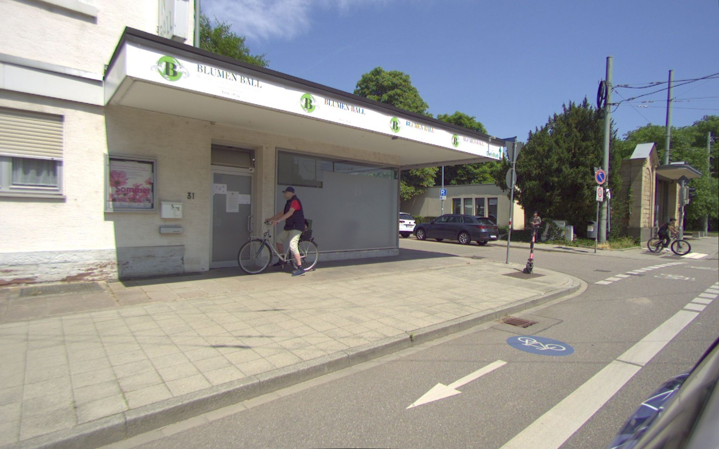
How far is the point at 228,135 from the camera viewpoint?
806cm

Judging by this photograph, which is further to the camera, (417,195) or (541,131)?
(417,195)

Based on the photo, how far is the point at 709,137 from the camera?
4501 centimetres

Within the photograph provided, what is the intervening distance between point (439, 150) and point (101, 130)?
818 cm

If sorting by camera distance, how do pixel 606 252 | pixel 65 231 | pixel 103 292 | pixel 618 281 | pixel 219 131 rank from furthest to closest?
pixel 606 252, pixel 618 281, pixel 219 131, pixel 65 231, pixel 103 292

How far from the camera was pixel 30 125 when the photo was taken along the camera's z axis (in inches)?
236

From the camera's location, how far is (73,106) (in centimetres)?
631

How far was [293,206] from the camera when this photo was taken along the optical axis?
25.6 feet

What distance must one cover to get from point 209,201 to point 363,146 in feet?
14.1

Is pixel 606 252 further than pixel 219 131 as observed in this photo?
Yes

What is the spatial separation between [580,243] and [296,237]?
15.4 m

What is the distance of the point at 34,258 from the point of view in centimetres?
600

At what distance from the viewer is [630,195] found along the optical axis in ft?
63.6

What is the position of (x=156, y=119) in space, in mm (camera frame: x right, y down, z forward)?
(-3795, -1857, 7132)

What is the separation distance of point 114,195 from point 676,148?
35.5m

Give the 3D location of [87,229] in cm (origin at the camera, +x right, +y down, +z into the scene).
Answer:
(-466, 16, 647)

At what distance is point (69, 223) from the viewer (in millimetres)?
6292

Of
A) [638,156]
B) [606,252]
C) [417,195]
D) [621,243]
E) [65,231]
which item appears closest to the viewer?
[65,231]

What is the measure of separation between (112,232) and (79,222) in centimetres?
52

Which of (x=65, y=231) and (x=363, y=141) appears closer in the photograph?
(x=65, y=231)

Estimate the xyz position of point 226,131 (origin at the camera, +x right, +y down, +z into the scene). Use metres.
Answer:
(-2.76, -1.84, 8.02)

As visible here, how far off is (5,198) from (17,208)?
0.70 feet

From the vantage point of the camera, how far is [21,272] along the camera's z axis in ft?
19.4
